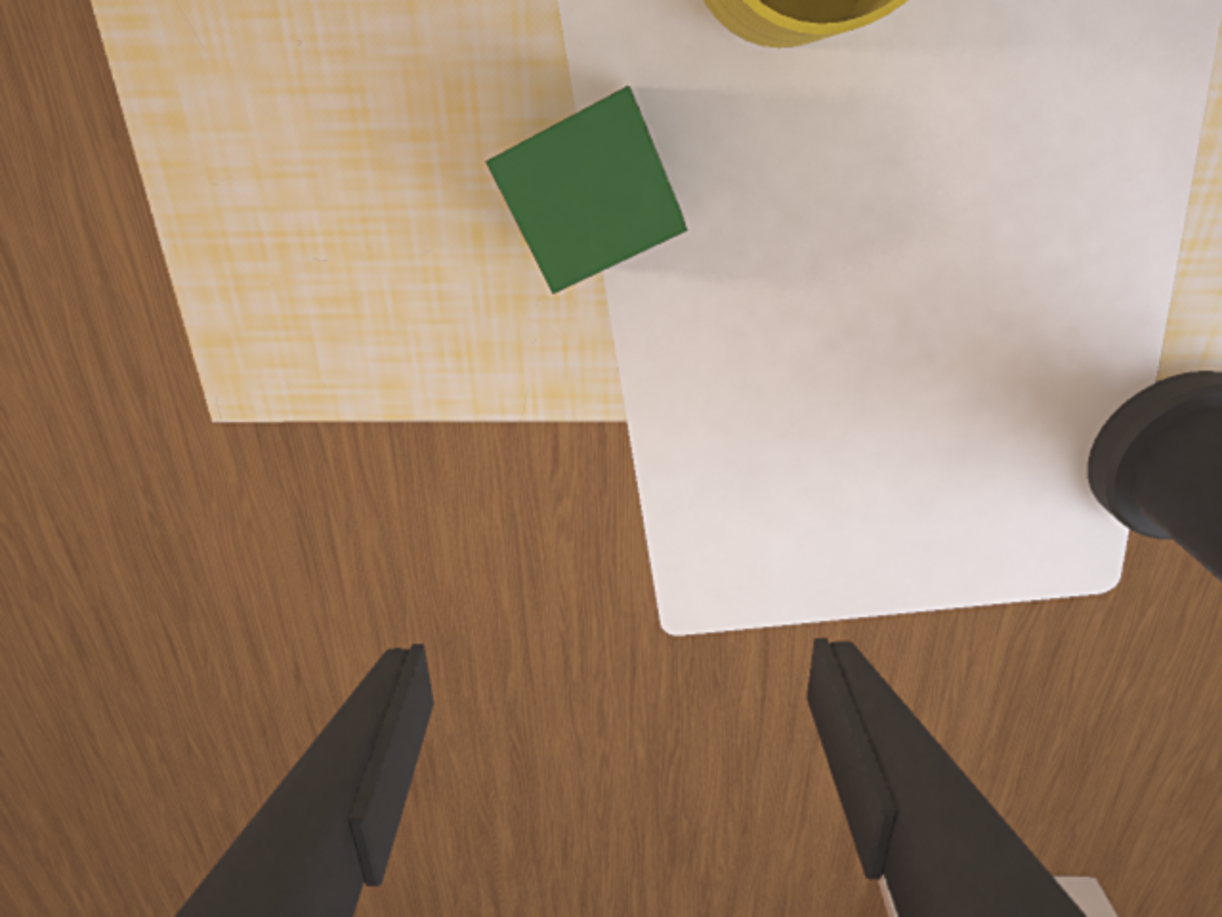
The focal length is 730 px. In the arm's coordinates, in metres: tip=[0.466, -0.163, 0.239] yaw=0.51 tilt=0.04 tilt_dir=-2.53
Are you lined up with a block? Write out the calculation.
Block: at (589, 191)
Spot straight below the gripper: (635, 288)
Offset right in the image ≈ -0.016 m
Offset up in the image ≈ 0.053 m
Image right, in the arm's axes = (cos(yaw), sin(yaw)) = (cos(0.51), sin(0.51)) = (0.873, 0.488)
Image up, in the arm's axes = (-sin(yaw), cos(yaw)) = (-0.488, 0.873)
Move = offset right × image right + offset up × image up = -0.016 × (0.873, 0.488) + 0.053 × (-0.488, 0.873) = (-0.040, 0.038) m
Goal = tip + move = (0.466, -0.163) + (-0.040, 0.038) = (0.426, -0.125) m
Length of the move = √((-0.040)² + 0.038²) = 0.055 m
Lined up (within 0.02 m)? 0.055 ≥ 0.02, so no
